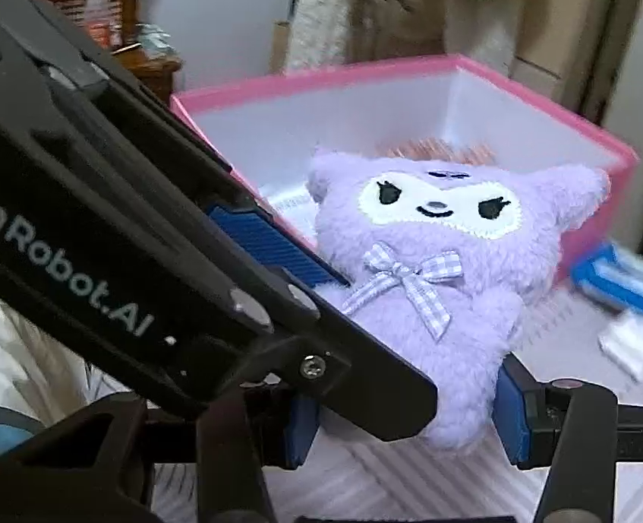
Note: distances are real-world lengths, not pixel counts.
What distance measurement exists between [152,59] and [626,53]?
0.97 meters

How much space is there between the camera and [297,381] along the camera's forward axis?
9.5 cm

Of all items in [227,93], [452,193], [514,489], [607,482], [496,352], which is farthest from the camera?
[227,93]

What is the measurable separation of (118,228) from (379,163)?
0.14m

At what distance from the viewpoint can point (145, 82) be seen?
109.2cm

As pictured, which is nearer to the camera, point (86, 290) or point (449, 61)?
point (86, 290)

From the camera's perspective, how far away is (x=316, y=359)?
9.5 centimetres

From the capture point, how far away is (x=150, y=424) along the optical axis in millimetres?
101

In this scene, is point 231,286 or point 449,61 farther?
point 449,61

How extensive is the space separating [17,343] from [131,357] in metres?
0.70

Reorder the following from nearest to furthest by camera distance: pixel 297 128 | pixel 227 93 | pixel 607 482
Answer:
pixel 607 482
pixel 227 93
pixel 297 128

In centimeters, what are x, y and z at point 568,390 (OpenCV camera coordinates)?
(5.0, 2.7, 10.7)

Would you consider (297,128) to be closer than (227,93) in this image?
No

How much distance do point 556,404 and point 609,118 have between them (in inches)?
44.19

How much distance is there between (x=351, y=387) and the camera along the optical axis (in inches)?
4.13

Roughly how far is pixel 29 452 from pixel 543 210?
0.510 ft

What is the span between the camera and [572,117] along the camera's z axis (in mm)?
404

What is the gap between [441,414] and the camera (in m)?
0.13

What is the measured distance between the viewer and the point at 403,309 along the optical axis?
143mm

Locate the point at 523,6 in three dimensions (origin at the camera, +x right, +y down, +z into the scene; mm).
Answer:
(469, -611, 1191)

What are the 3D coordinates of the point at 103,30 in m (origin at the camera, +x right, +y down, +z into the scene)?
(-0.468, -0.468, 1.049)

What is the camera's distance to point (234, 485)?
0.07 m
